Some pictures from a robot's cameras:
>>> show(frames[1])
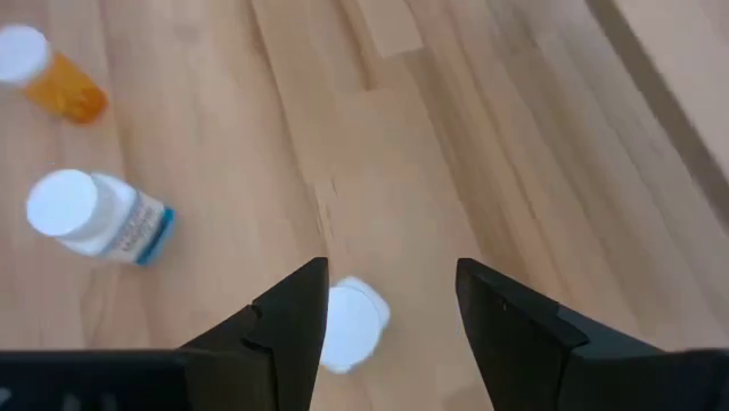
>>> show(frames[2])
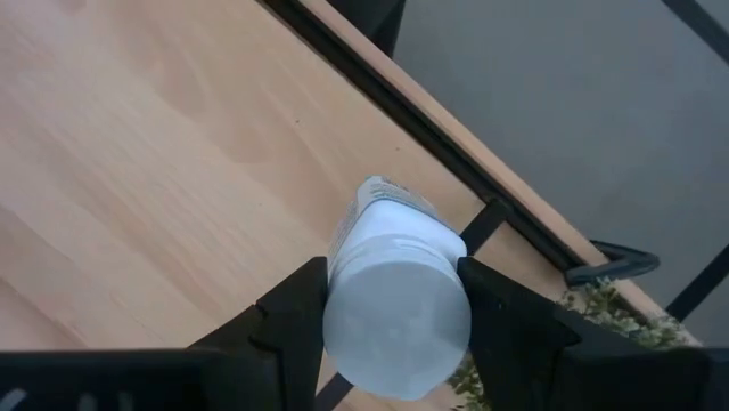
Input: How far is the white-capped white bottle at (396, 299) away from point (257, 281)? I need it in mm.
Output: 159mm
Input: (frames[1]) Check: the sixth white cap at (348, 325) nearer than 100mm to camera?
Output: No
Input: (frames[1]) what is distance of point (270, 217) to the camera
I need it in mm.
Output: 285mm
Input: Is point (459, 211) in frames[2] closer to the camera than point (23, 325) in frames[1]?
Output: Yes
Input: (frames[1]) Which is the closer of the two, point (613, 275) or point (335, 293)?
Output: Point (335, 293)
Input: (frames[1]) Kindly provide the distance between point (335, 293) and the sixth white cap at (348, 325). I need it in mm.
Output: 17mm
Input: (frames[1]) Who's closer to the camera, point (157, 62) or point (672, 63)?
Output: Point (672, 63)
